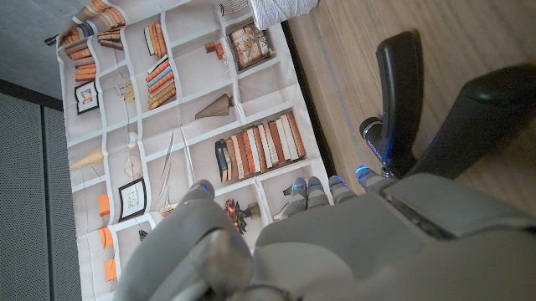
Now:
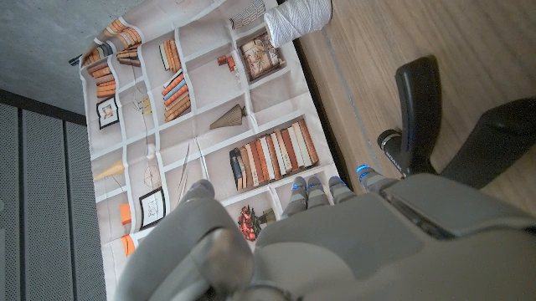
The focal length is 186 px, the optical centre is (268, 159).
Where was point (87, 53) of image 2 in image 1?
[65, 32]
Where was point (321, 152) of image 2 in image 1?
[308, 146]
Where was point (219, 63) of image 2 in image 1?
[207, 50]
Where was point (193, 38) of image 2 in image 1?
[180, 22]
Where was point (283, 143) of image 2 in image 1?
[270, 135]
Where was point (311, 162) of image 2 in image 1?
[297, 155]
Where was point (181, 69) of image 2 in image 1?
[166, 55]
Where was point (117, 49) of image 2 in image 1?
[99, 30]
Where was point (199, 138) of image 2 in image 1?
[184, 127]
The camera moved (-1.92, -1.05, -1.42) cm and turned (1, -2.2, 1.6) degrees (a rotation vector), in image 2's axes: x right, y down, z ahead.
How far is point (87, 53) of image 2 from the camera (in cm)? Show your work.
Same point in image 1: (65, 32)
Lens distortion: small, but non-square pixels can throw off triangulation
Estimated depth ≈ 76.3 cm
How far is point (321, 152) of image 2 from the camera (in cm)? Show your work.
Same point in image 1: (308, 146)
Lens distortion: small
With the camera's turn undone = (308, 146) rotated by (-1, 2.2, -1.6) degrees = (315, 148)
Shift in x = 315 − 321 = -6 px, too small to triangulate
Estimated depth ≈ 51.5 cm
